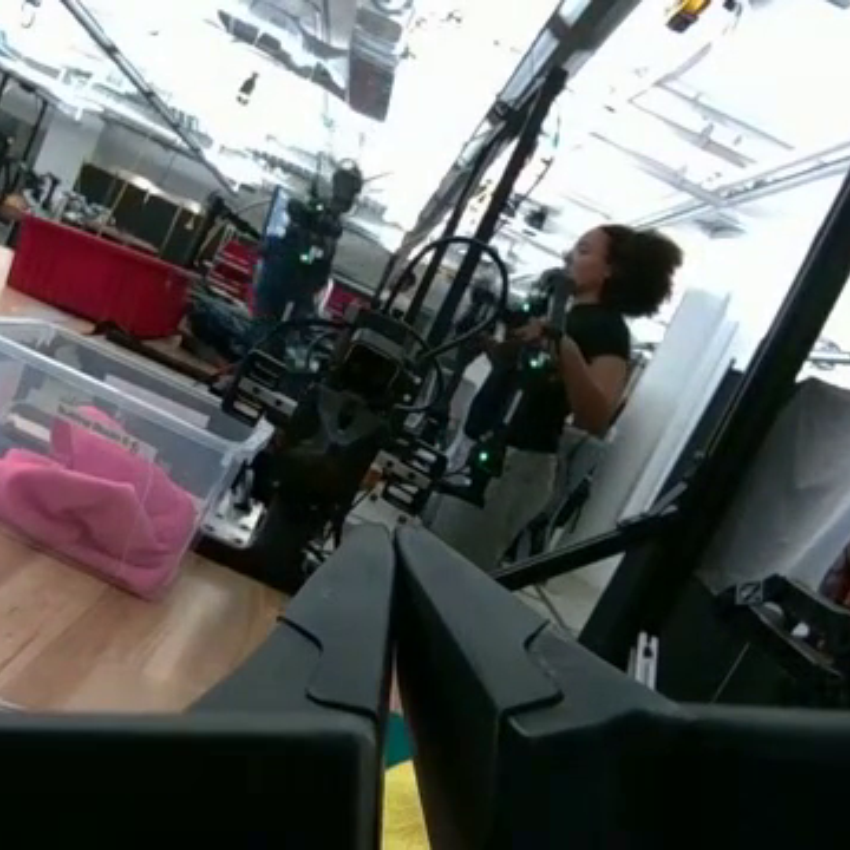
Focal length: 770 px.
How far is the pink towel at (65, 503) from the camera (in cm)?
66.1
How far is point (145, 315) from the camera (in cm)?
212.7
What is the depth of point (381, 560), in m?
0.091
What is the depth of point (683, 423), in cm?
403.5
